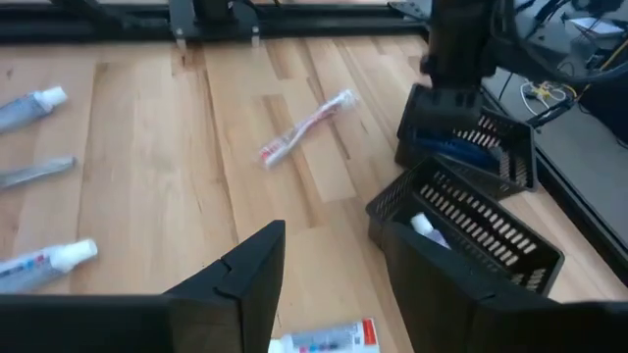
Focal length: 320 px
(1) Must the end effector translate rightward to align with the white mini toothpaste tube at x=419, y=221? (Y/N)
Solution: Y
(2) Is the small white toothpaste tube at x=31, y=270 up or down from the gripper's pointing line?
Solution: down
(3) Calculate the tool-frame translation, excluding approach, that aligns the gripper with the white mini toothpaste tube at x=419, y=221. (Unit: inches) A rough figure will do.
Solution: right 4 in and down 4 in
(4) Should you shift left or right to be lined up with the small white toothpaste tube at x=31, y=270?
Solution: left
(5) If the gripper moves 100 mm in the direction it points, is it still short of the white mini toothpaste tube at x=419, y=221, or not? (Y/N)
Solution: Y
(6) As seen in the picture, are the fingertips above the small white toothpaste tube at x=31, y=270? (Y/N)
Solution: Y
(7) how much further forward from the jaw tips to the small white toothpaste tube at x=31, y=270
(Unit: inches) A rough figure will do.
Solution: about 4 in
